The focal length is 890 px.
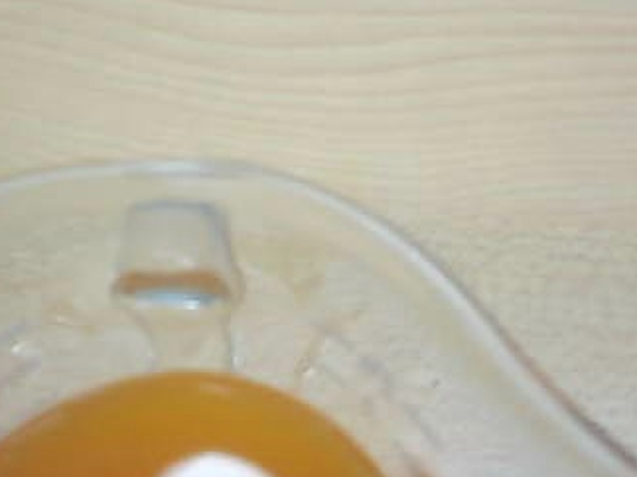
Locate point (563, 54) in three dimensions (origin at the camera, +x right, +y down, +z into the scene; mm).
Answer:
(51, -38, 188)

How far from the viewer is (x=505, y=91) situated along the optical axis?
180mm

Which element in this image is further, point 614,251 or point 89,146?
point 89,146

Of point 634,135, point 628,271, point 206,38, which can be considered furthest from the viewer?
point 206,38

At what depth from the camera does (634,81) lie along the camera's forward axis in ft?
0.590

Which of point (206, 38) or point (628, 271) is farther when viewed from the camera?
point (206, 38)

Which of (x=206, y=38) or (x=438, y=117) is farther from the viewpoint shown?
(x=206, y=38)

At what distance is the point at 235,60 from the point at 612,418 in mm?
108

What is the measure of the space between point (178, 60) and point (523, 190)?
81 mm

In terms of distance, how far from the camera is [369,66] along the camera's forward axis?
0.622ft

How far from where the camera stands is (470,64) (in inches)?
7.37

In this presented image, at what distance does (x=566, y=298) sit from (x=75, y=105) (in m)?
0.106

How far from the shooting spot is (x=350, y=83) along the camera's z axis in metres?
0.186

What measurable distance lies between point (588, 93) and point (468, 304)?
60mm

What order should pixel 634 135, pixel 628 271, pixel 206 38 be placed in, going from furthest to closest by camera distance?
pixel 206 38 → pixel 634 135 → pixel 628 271

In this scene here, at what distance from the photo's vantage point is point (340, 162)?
169 millimetres

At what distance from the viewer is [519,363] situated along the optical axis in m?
0.136

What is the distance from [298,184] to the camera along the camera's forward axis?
0.165 metres

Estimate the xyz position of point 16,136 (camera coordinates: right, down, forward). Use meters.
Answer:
(-0.062, -0.021, 0.181)

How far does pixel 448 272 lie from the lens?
149 mm

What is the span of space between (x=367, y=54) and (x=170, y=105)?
1.73 inches

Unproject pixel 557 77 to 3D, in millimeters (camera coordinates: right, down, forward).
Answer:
(48, -32, 182)

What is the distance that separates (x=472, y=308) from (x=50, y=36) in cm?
12.1
